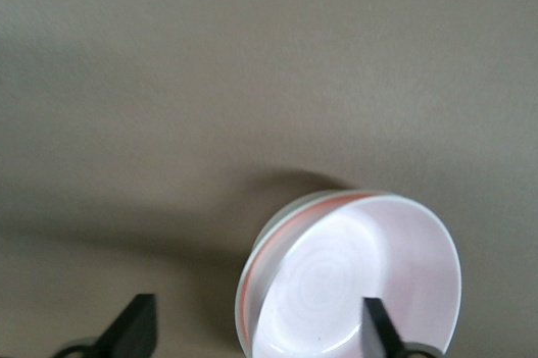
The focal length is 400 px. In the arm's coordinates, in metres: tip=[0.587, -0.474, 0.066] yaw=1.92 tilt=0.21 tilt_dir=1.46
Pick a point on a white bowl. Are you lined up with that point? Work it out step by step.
White bowl: at (251, 278)
Spot straight below the gripper: (256, 311)
Gap right in the image ≈ 0.000 m
Gap up in the image ≈ 0.009 m
Image right, in the arm's axes = (cos(yaw), sin(yaw)) = (cos(1.92), sin(1.92)) = (-0.342, 0.940)
Image up, in the arm's axes = (-sin(yaw), cos(yaw)) = (-0.940, -0.342)
Move = gap right · image right + gap up · image up = 0.000 · (-0.342, 0.940) + 0.009 · (-0.940, -0.342) = (-0.008, -0.003) m
Target = tip + move = (0.587, -0.474) + (-0.008, -0.003) = (0.579, -0.477) m
Length of the move = √((-0.008)² + (-0.003)²) = 0.009 m
Lined up (within 0.02 m)? 0.009 < 0.02, so yes
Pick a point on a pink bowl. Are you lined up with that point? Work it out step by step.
Pink bowl: at (362, 262)
Spot straight below the gripper: (256, 311)
Gap right in the image ≈ 0.067 m
Gap up in the image ≈ -0.001 m
Image right, in the arm's axes = (cos(yaw), sin(yaw)) = (cos(1.92), sin(1.92)) = (-0.342, 0.940)
Image up, in the arm's axes = (-sin(yaw), cos(yaw)) = (-0.940, -0.342)
Move = gap right · image right + gap up · image up = 0.067 · (-0.342, 0.940) + (-0.001) · (-0.940, -0.342) = (-0.022, 0.063) m
Target = tip + move = (0.587, -0.474) + (-0.022, 0.063) = (0.565, -0.411) m
Length of the move = √((-0.022)² + 0.063²) = 0.067 m
Lined up (within 0.02 m)? 0.067 ≥ 0.02, so no
